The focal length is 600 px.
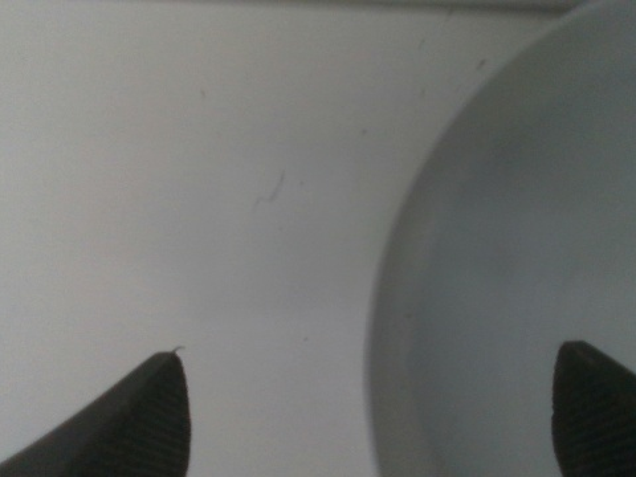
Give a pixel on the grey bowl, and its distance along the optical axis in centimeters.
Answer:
(588, 239), 15.6 centimeters

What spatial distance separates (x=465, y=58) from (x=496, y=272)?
58 mm

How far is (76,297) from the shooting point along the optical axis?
153mm

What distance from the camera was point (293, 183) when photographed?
15.6 centimetres

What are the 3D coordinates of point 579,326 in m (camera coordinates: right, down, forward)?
(0.069, 0.023, 0.155)

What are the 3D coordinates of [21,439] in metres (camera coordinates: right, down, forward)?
(-0.072, 0.049, 0.151)

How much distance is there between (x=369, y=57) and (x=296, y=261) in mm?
57

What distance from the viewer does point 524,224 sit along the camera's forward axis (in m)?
0.156

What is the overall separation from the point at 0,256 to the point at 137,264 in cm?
3.3

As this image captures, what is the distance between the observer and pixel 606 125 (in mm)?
158

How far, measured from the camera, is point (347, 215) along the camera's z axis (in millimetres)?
155

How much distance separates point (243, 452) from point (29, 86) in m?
0.106

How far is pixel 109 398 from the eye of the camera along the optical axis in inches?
3.85

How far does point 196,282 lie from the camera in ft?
0.504

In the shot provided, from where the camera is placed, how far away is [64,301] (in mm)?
153
